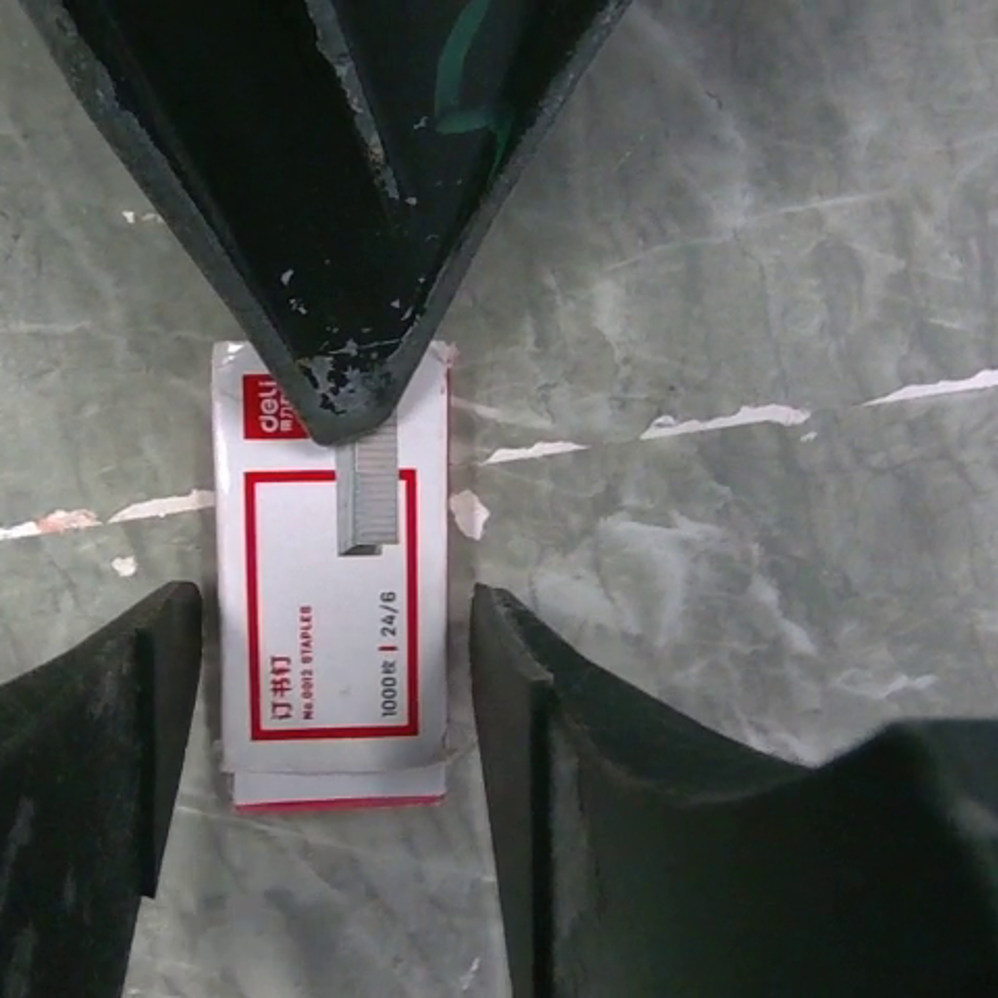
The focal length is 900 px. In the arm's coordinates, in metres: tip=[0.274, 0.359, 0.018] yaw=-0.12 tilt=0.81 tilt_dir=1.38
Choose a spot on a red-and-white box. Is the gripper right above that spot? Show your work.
Red-and-white box: at (335, 618)
Going straight down, the gripper lands at: (333, 607)
Error right in the image ≈ 0.000 m
Error up in the image ≈ -0.002 m
Image right, in the arm's axes = (cos(yaw), sin(yaw)) = (cos(-0.12), sin(-0.12)) = (0.993, -0.120)
Image up, in the arm's axes = (-sin(yaw), cos(yaw)) = (0.120, 0.993)
Move = error right × image right + error up × image up = 0.000 × (0.993, -0.120) + (-0.002) × (0.120, 0.993) = (0.000, -0.002) m
Target = tip + move = (0.274, 0.359) + (0.000, -0.002) = (0.274, 0.357) m
Distance to move = √(0.000² + (-0.002)²) = 0.002 m
Lined up (within 0.02 m)? 0.002 < 0.02, so yes
